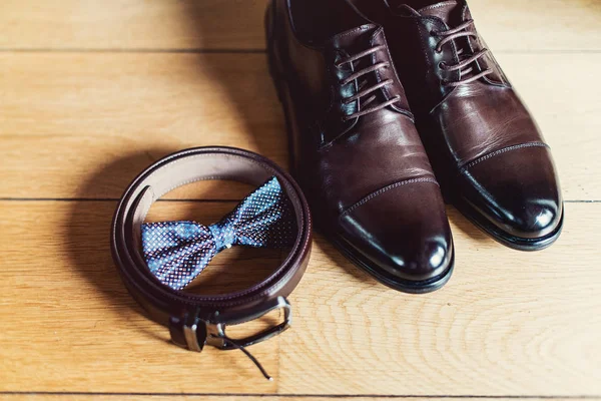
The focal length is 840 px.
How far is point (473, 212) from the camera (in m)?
0.62
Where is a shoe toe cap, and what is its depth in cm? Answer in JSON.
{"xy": [403, 233], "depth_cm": 58.4}
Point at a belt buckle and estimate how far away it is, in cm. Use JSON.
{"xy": [219, 337], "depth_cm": 55.9}
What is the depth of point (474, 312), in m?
0.60
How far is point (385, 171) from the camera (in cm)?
60.7
